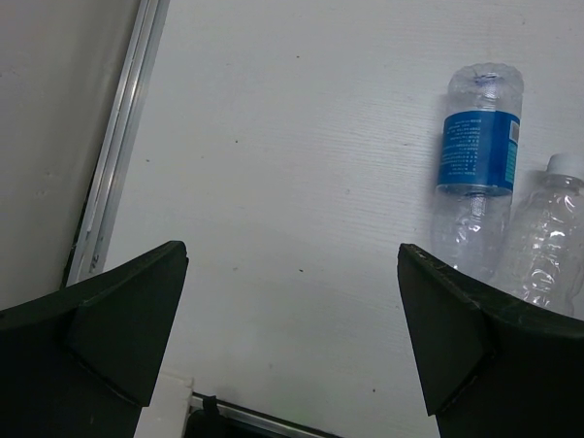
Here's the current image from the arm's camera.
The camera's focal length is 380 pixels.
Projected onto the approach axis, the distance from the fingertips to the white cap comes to 149 mm.
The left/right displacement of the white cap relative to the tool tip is 231 mm right.
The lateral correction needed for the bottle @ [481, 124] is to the right.
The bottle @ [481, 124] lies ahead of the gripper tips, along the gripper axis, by 175 mm.
